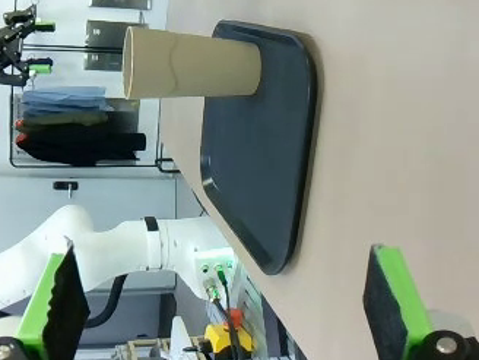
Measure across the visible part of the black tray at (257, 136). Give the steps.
Actual size: about 26.3 cm
Edge pixels: (245, 245), (269, 28)
Size in the image = sqrt((269 - 245)^2 + (245 - 28)^2) = 218 px
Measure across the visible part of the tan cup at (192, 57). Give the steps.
Actual size: about 6.9 cm
Edge pixels: (192, 35), (192, 95)
Size in the image = 95 - 35 = 60 px
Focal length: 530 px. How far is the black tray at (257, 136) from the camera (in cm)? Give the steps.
Distance from the camera = focal length * actual size / size in the image = 530 * 26.3 / 218 = 63.9 cm
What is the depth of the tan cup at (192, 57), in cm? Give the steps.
Distance from the camera = focal length * actual size / size in the image = 530 * 6.9 / 60 = 61.0 cm
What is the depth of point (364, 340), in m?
0.395
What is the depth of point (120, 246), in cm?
102.7
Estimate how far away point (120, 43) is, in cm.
432.3
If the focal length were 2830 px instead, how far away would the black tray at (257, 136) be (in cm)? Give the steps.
Distance from the camera = focal length * actual size / size in the image = 2830 * 26.3 / 218 = 341.4 cm
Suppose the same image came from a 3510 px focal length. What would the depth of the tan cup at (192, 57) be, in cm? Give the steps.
Distance from the camera = focal length * actual size / size in the image = 3510 * 6.9 / 60 = 403.6 cm
